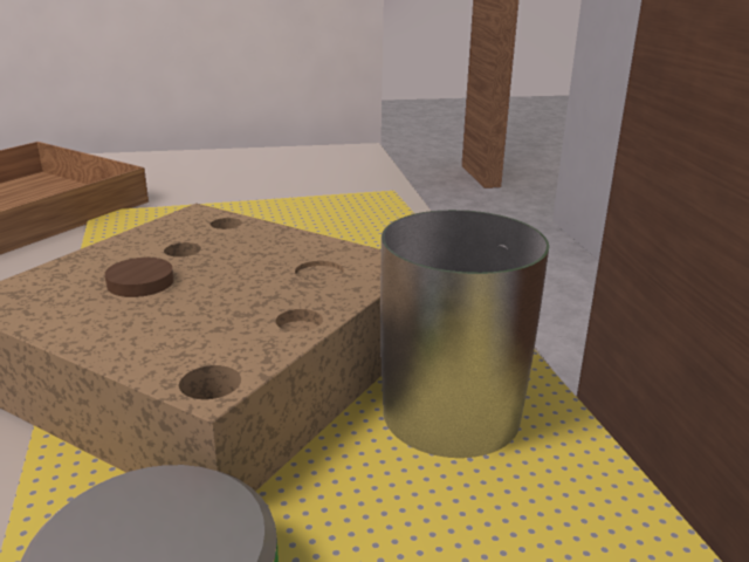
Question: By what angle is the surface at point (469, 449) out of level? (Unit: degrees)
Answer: 87

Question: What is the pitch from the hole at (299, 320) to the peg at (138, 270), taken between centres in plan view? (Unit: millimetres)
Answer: 97

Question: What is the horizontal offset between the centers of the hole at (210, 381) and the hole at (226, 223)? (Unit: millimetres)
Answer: 185

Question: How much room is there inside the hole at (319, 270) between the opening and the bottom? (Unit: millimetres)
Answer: 3

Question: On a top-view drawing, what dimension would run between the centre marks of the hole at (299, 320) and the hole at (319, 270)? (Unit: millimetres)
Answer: 58

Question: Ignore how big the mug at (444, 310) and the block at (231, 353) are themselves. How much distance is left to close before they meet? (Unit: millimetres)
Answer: 11

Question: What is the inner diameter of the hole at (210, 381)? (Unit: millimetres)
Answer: 26

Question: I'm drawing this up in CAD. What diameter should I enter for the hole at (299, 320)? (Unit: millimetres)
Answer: 23

